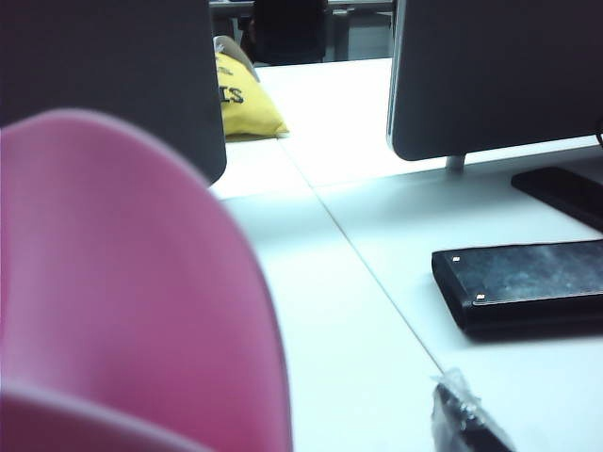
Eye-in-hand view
Where's the monitor near (133,60) relative to you, gripper frame, all three ways?
1: right: 15.9cm, then up: 0.3cm, then forward: 35.2cm
2: left: 15.9cm, then up: 0.3cm, then forward: 35.2cm
2
